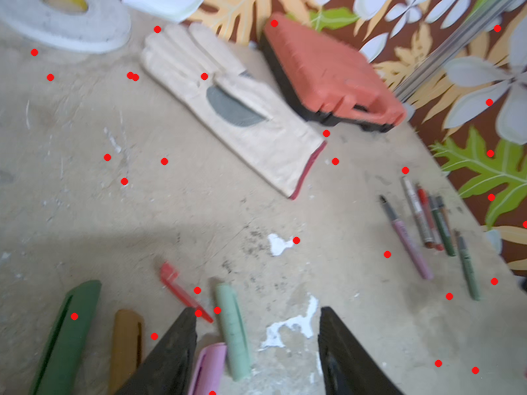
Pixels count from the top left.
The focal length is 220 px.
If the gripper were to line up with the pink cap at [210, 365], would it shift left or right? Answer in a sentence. Relative to my fingers, the pink cap at [210, 365] is on my left.
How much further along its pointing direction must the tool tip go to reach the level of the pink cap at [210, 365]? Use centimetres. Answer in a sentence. The forward distance from the fingertips along the tool axis to the pink cap at [210, 365] is 1.7 centimetres.
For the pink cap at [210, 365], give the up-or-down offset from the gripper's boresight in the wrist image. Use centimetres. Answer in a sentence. In the eye-in-hand camera, the up/down gap between the gripper's aim and the pink cap at [210, 365] is 6.5 centimetres down.
